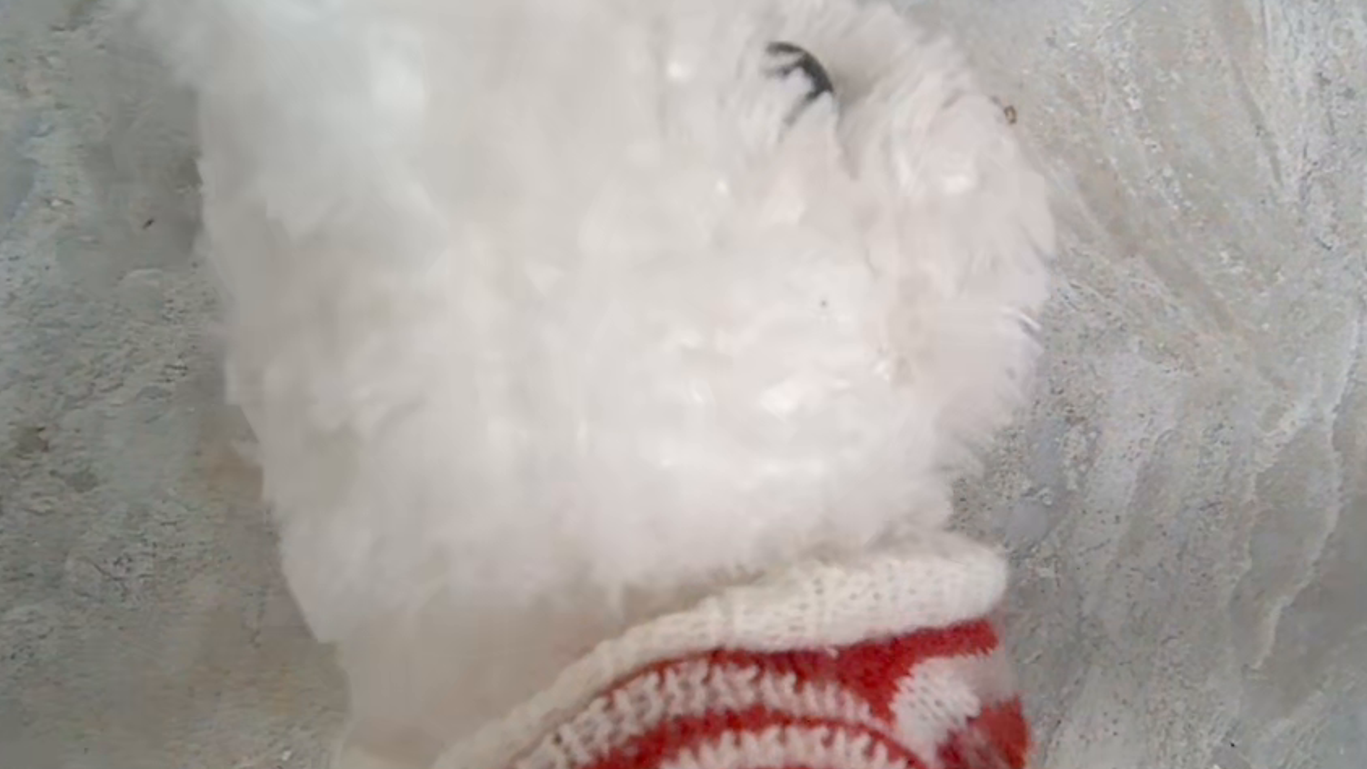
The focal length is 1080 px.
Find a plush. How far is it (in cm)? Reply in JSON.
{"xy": [634, 218], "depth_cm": 11.8}
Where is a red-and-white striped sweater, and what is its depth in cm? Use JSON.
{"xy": [785, 726], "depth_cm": 10.6}
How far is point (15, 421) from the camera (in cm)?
24.6
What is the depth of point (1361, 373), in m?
0.392
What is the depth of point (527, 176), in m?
0.112
